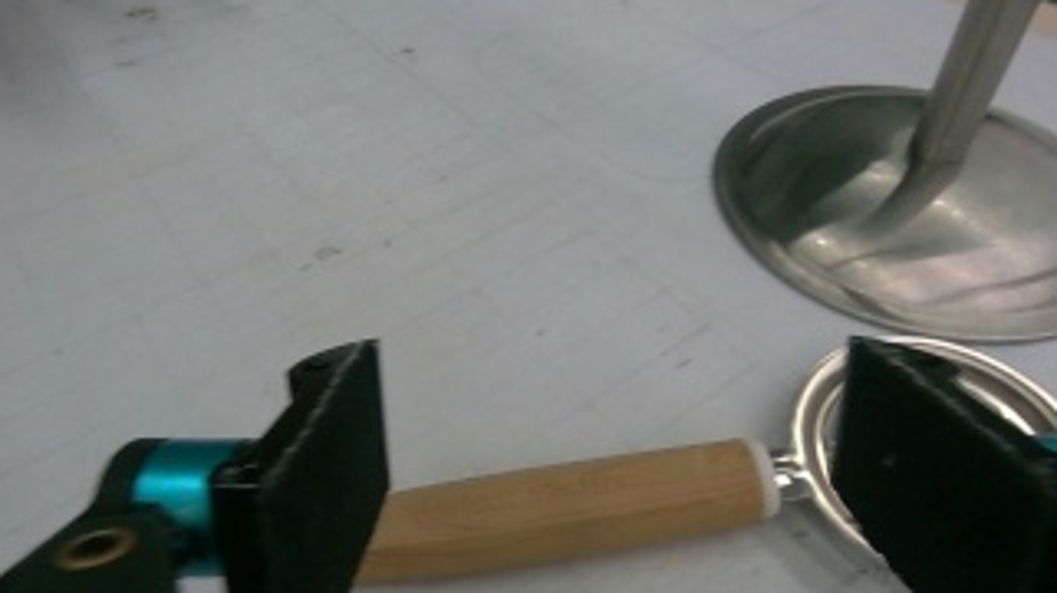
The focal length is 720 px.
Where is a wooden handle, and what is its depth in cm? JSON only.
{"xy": [548, 515], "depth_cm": 16.2}
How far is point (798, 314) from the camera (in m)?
0.225
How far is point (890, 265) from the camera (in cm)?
23.4
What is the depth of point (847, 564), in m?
0.171
